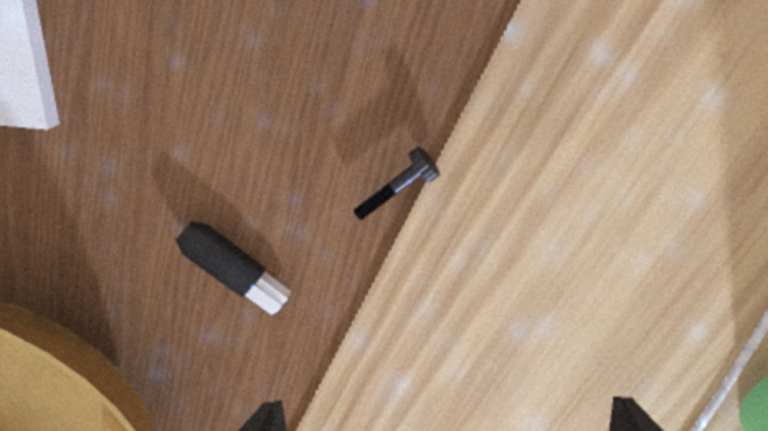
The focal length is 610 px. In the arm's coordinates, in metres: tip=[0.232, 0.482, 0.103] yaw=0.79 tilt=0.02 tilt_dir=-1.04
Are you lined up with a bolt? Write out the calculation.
Bolt: pixel (418, 169)
Going straight down, the gripper lands at: (445, 209)
Offset right in the image ≈ -0.010 m
Offset up in the image ≈ 0.023 m
Image right, in the arm's axes = (cos(yaw), sin(yaw)) = (cos(0.79), sin(0.79)) = (0.704, 0.710)
Image up, in the arm's axes = (-sin(yaw), cos(yaw)) = (-0.710, 0.704)
Move = offset right · image right + offset up · image up = -0.010 · (0.704, 0.710) + 0.023 · (-0.710, 0.704) = (-0.023, 0.009) m
Target = tip + move = (0.232, 0.482) + (-0.023, 0.009) = (0.209, 0.491) m
Distance to move = √((-0.023)² + 0.009²) = 0.025 m
Lined up (within 0.02 m)? 0.025 ≥ 0.02, so no
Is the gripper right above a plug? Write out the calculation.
Plug: pixel (232, 266)
Going straight down, the gripper lands at: (445, 209)
Offset right in the image ≈ -0.091 m
Offset up in the image ≈ -0.019 m
Image right, in the arm's axes = (cos(yaw), sin(yaw)) = (cos(0.79), sin(0.79)) = (0.704, 0.710)
Image up, in the arm's axes = (-sin(yaw), cos(yaw)) = (-0.710, 0.704)
Move = offset right · image right + offset up · image up = -0.091 · (0.704, 0.710) + (-0.019) · (-0.710, 0.704) = (-0.051, -0.078) m
Target = tip + move = (0.232, 0.482) + (-0.051, -0.078) = (0.181, 0.404) m
Distance to move = √((-0.051)² + (-0.078)²) = 0.093 m
Lined up (within 0.02 m)? 0.093 ≥ 0.02, so no
